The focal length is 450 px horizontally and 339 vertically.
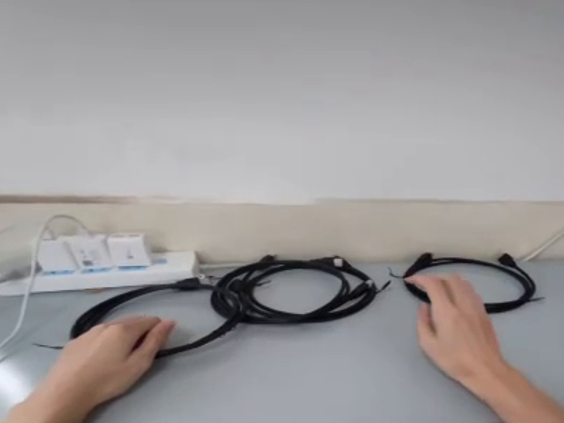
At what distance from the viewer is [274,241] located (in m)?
0.687

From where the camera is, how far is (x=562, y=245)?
2.145 feet

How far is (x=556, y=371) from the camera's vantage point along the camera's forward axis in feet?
1.330

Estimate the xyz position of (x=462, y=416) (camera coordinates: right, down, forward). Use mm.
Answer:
(154, 237, 335)

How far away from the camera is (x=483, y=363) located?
35.4cm

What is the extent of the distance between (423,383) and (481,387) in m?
0.058

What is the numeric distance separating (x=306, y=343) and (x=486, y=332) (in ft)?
0.629

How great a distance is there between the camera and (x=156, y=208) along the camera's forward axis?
0.667 m

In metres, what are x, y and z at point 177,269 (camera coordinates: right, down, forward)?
(-0.136, 0.107, 0.643)

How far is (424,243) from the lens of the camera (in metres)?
0.664

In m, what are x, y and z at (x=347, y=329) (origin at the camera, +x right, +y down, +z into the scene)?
(0.071, 0.177, 0.488)

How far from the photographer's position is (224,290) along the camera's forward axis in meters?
0.592

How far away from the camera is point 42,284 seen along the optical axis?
2.071ft

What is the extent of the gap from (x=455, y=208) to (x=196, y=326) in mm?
421

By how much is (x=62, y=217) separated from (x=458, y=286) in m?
0.477

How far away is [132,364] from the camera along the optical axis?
42.0 centimetres
